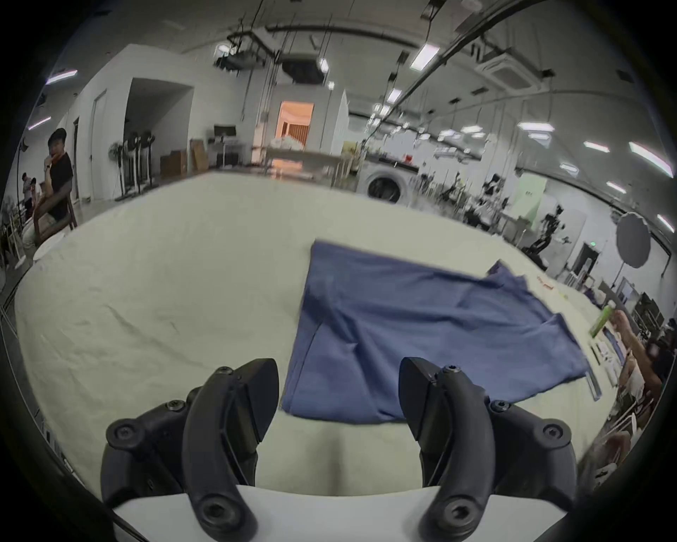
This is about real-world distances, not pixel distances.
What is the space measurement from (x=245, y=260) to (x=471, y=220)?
5.270 meters

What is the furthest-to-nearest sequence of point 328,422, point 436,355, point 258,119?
point 258,119
point 436,355
point 328,422

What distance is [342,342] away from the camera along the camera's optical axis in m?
0.216

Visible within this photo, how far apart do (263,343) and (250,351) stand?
1.7 centimetres

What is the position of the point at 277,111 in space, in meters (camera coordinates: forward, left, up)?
(5.126, 2.070, 5.387)

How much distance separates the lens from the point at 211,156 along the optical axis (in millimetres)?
4361

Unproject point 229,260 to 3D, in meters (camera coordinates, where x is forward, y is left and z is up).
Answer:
(0.300, 0.182, 0.019)

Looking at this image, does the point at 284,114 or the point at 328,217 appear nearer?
the point at 328,217

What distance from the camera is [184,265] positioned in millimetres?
261

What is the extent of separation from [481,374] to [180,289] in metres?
0.427

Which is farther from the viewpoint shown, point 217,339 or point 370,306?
point 370,306

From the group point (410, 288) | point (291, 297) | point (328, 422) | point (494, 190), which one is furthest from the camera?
point (494, 190)

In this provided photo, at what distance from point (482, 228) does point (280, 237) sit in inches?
210.25

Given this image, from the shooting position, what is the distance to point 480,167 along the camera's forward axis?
5.412 meters

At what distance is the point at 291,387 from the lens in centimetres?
15.8

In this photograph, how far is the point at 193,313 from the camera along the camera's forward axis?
0.196m

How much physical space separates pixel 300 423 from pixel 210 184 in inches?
36.69

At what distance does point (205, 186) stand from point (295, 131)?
6668 mm

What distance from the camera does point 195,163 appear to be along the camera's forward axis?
3776mm

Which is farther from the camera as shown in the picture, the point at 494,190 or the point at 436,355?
the point at 494,190

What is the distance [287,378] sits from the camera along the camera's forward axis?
166mm

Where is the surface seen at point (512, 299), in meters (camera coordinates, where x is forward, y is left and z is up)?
(0.378, -0.438, -0.071)

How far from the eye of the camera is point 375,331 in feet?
0.782
